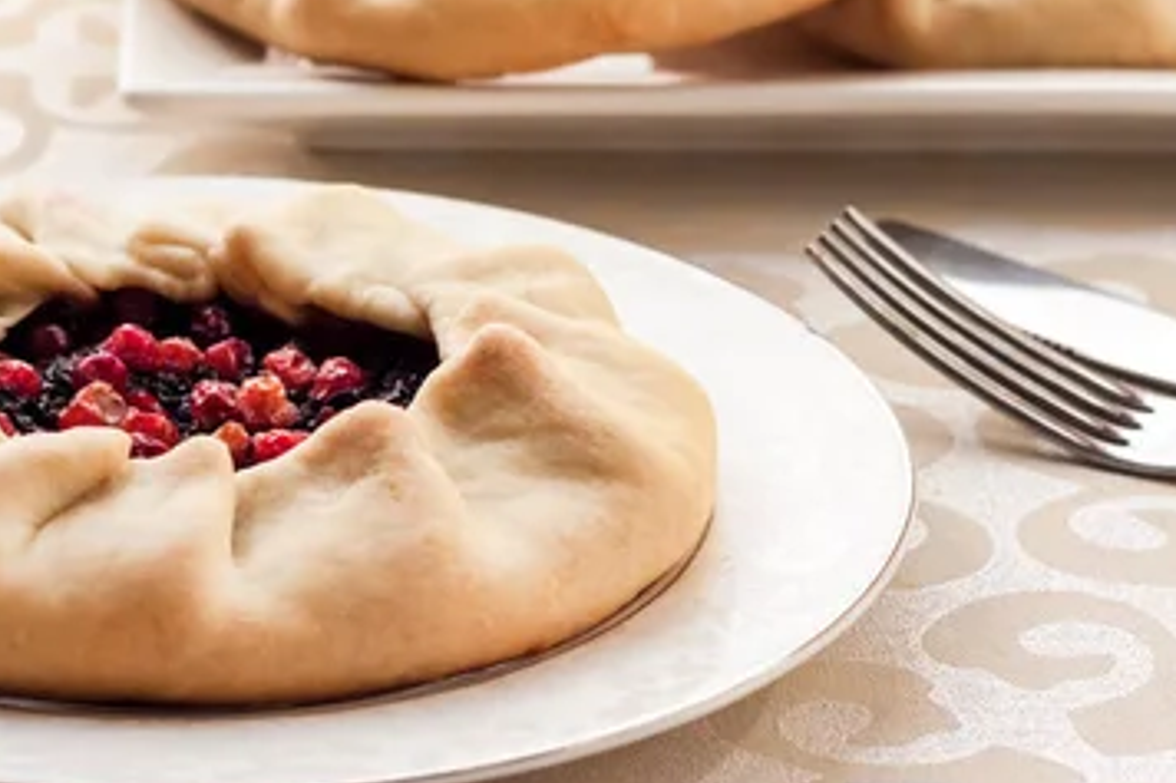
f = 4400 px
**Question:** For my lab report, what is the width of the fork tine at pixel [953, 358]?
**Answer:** 4 millimeters

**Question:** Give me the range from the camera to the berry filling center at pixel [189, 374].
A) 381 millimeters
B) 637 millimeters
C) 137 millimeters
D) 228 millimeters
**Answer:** B

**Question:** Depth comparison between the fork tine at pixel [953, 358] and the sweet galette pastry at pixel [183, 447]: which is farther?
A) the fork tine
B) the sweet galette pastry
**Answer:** A

